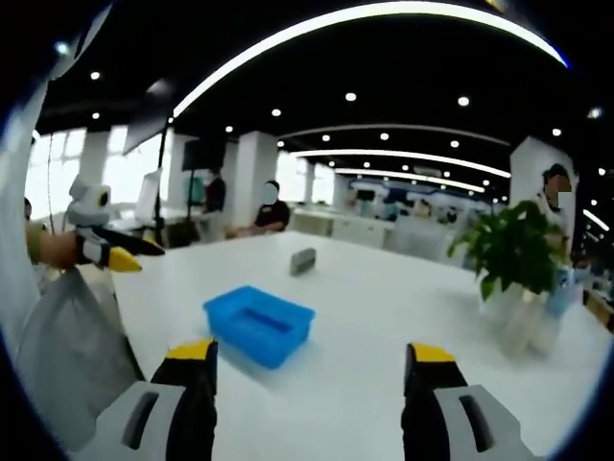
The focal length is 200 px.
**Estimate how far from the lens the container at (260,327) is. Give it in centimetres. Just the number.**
35.0

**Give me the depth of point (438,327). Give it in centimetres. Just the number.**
37.9

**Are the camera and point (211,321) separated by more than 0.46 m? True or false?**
False.

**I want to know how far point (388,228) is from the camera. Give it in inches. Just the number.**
103.3

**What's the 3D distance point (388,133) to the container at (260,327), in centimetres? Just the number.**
456.2

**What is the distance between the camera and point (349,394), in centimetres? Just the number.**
22.1

